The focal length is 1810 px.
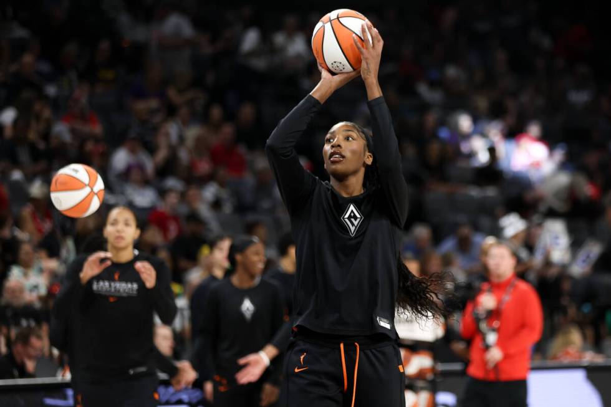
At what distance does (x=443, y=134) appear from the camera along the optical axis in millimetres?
32562

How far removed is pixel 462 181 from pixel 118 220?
63.8 feet

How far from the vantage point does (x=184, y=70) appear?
96.9 feet

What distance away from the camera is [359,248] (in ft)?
28.0

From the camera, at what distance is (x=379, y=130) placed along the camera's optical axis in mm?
8289

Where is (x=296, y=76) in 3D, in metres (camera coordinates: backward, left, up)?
(-31.23, 0.16, 2.20)

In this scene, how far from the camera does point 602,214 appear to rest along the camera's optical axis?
98.5ft

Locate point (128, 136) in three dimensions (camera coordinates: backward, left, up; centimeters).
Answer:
(-2544, 250, 95)

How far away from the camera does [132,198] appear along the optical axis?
2344 centimetres

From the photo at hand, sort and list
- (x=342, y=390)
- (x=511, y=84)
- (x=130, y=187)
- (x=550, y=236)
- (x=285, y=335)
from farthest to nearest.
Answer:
(x=511, y=84) > (x=550, y=236) > (x=130, y=187) > (x=285, y=335) > (x=342, y=390)

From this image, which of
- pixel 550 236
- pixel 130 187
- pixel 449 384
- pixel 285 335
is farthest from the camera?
pixel 550 236

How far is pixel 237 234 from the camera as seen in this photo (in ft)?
78.5

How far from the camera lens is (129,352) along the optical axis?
37.7 feet

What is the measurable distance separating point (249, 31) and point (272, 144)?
23544 mm

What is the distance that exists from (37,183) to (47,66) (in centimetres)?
613

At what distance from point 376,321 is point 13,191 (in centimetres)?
1414

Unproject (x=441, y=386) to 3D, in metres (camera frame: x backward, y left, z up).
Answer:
(-16.81, -1.27, -1.70)

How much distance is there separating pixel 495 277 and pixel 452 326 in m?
5.85

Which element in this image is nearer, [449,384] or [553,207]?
[449,384]

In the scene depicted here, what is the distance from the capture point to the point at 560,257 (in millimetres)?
27812

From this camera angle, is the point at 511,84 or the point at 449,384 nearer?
the point at 449,384

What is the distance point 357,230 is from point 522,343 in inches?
243

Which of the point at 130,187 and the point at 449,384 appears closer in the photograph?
the point at 449,384
